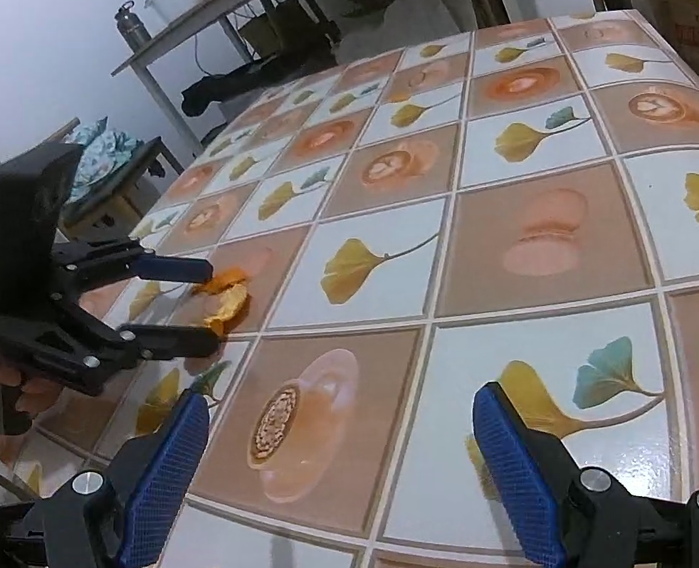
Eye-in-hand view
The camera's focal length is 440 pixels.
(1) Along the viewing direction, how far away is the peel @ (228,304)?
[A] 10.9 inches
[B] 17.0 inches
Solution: [A] 10.9 inches
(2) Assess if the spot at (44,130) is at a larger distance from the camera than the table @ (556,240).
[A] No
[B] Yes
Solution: [B] Yes
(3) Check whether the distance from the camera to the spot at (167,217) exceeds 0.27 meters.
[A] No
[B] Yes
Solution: [B] Yes
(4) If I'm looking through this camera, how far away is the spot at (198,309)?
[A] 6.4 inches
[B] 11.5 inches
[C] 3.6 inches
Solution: [B] 11.5 inches
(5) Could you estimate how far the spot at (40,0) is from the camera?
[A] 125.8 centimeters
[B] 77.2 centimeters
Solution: [A] 125.8 centimeters
